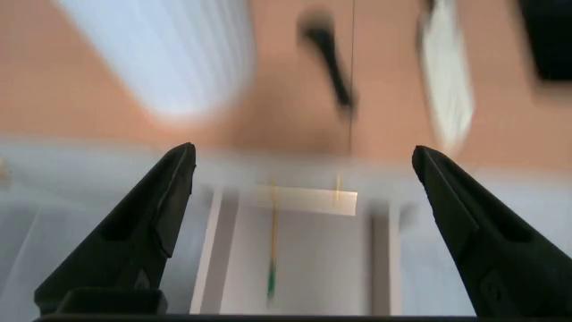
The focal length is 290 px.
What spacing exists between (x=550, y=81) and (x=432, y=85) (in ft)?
0.552

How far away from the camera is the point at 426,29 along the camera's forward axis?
42.0 centimetres

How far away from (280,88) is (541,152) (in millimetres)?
322

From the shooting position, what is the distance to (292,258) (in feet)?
2.249

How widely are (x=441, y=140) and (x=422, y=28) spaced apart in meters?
0.196

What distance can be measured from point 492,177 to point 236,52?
31.4 centimetres

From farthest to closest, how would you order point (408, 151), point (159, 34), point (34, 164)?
point (34, 164) → point (408, 151) → point (159, 34)

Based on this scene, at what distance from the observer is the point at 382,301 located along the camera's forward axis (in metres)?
0.559

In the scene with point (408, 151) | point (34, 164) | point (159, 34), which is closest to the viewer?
point (159, 34)

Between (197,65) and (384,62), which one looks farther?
(384,62)

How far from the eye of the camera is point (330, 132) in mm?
355

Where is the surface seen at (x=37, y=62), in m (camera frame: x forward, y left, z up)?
(0.428, 0.363, 0.143)

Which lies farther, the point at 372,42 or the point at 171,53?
the point at 372,42

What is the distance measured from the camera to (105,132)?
362 mm

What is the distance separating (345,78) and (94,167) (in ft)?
1.286

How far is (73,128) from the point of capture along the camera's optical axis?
367 millimetres

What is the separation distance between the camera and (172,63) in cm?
25.4

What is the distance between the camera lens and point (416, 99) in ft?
1.230

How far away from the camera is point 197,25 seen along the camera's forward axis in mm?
235

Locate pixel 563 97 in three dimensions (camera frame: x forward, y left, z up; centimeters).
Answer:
(37.3, -36.2, 7.9)

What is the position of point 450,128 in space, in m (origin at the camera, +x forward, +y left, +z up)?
(0.347, -0.199, 0.037)

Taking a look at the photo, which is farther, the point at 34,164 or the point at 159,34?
the point at 34,164

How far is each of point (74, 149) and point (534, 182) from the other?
1.773ft
